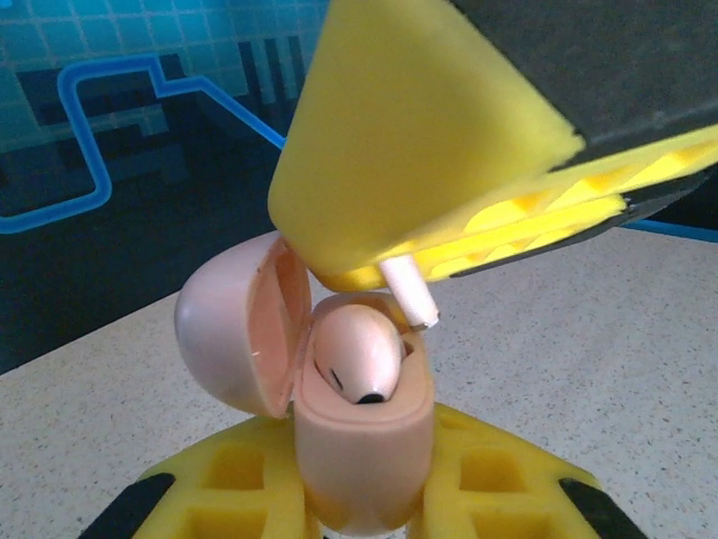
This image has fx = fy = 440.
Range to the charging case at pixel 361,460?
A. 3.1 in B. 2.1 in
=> B. 2.1 in
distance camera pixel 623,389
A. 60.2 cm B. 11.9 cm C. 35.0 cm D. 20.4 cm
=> C. 35.0 cm
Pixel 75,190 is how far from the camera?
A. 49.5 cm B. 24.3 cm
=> A. 49.5 cm
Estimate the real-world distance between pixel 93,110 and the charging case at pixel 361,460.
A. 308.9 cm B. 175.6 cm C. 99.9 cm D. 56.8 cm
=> D. 56.8 cm
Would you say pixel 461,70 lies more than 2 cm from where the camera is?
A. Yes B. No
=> A. Yes
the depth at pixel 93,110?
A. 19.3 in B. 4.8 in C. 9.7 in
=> A. 19.3 in
